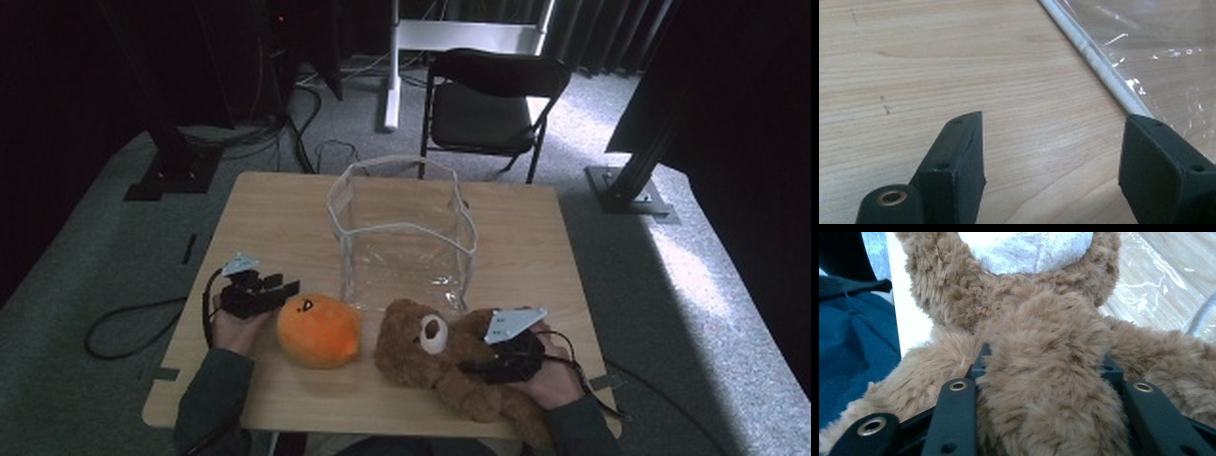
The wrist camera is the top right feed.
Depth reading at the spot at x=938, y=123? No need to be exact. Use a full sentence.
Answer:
From the lens, the spot at x=938, y=123 is about 16 centimeters away.
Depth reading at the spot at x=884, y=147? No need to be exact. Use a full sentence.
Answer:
From the lens, the spot at x=884, y=147 is about 15 centimeters away.
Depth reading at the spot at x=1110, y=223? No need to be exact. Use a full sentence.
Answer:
From the lens, the spot at x=1110, y=223 is about 15 centimeters away.
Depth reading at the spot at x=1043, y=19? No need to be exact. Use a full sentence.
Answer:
From the lens, the spot at x=1043, y=19 is about 24 centimeters away.
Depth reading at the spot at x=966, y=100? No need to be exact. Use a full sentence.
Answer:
From the lens, the spot at x=966, y=100 is about 17 centimeters away.
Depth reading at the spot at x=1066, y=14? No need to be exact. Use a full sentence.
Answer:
From the lens, the spot at x=1066, y=14 is about 24 centimeters away.
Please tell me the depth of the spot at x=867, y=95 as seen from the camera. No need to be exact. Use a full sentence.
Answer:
The spot at x=867, y=95 has a depth from the camera of 16 centimeters.
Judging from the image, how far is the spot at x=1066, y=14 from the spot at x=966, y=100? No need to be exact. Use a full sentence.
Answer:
The Euclidean distance from the spot at x=1066, y=14 to the spot at x=966, y=100 measures 11 centimeters.
